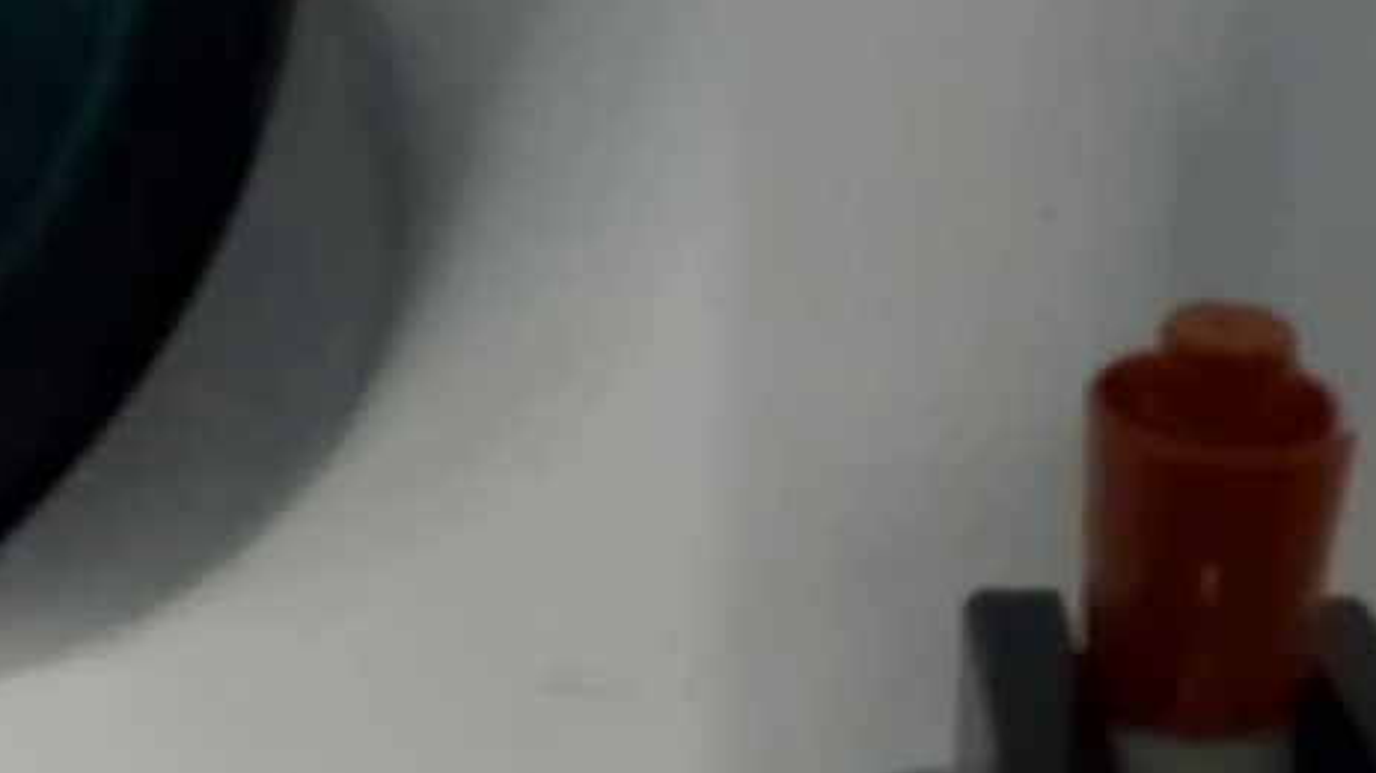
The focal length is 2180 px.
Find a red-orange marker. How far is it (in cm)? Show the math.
Pixel: (1217, 551)
Opposite edges: (1089, 628), (1305, 668)
Size in the image = √((1305 - 1089)² + (668 - 628)²) = 220 px
Physical size ≈ 1.5 cm
Distance = focal length · physical size / size in the image = 2180 · 1.5 / 220 = 14.9 cm
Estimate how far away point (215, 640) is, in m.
0.21
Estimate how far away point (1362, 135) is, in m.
0.22
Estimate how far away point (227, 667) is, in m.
0.21
